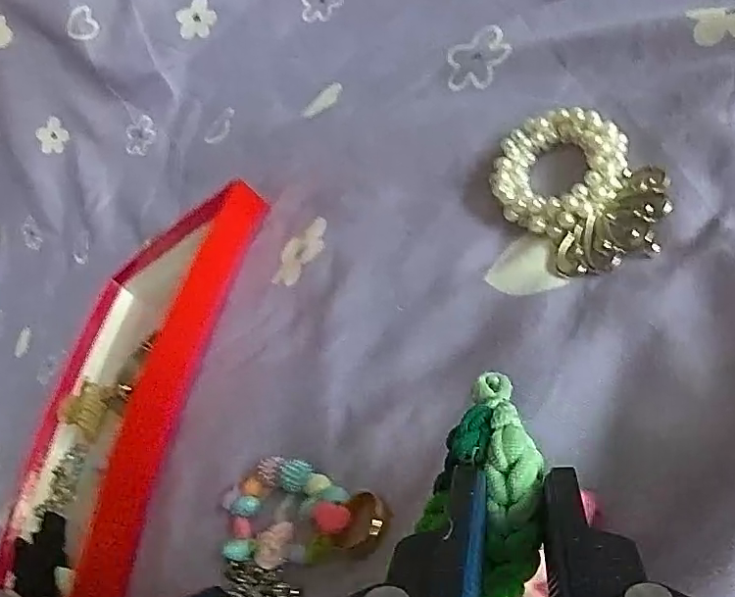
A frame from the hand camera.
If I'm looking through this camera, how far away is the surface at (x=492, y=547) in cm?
I'd estimate 11.2 centimeters.
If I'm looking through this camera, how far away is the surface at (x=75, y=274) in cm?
I'd estimate 62.8 centimeters.
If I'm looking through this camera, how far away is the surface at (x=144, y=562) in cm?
I'd estimate 25.5 centimeters.
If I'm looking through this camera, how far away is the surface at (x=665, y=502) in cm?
I'd estimate 12.4 centimeters.
